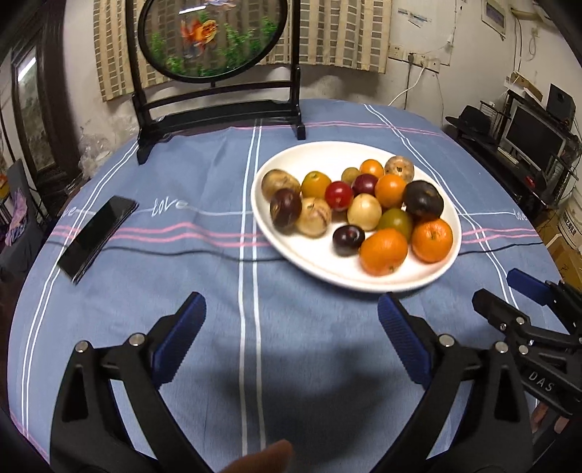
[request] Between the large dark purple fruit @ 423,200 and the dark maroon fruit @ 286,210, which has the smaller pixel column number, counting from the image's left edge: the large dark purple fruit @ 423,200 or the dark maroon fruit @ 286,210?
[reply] The dark maroon fruit
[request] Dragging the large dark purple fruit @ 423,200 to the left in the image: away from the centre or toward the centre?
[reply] Toward the centre
